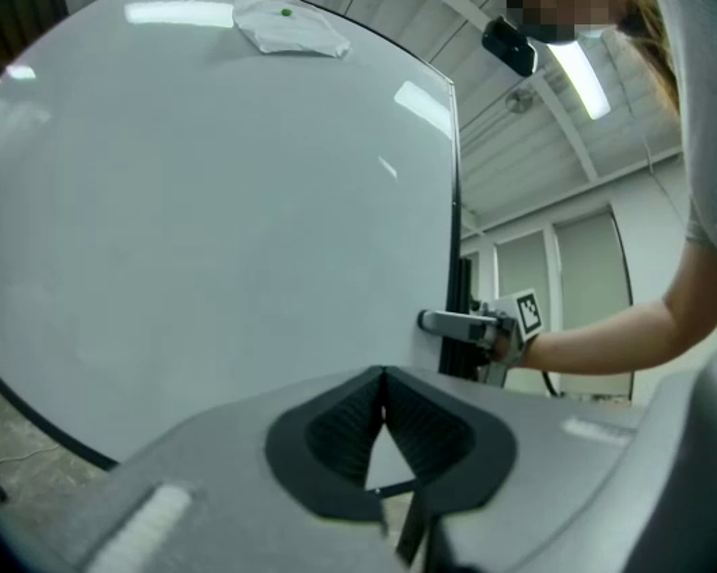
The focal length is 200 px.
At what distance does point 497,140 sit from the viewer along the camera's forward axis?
1.326 metres

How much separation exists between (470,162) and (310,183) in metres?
2.214

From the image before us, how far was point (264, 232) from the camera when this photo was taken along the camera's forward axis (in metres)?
0.168

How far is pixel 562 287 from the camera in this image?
1.597 m

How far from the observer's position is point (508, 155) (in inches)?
56.27

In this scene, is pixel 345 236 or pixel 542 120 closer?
pixel 345 236

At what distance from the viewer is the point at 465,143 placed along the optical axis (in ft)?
4.831

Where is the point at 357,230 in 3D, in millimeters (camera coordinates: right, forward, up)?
(-1, 206, 58)

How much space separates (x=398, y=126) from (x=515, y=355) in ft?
1.194

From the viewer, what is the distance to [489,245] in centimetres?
247.8

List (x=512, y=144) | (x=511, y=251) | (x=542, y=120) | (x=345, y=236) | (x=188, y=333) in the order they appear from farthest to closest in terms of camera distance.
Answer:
(x=511, y=251), (x=512, y=144), (x=542, y=120), (x=345, y=236), (x=188, y=333)

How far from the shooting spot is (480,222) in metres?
2.502

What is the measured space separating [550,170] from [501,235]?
1074 mm

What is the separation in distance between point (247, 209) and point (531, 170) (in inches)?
99.08

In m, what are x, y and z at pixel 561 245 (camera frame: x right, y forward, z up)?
(2.275, 1.654, 0.420)

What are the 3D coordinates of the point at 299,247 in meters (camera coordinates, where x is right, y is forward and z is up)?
(-0.054, 0.181, 0.035)

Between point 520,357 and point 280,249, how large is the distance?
0.323 metres

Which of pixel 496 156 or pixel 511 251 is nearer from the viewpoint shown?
pixel 496 156

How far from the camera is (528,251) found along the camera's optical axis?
6.461 feet

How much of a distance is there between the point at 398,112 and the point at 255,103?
0.682 feet

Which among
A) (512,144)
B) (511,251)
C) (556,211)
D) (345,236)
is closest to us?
(345,236)

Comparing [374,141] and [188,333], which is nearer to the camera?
[188,333]

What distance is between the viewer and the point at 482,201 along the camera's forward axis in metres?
2.178
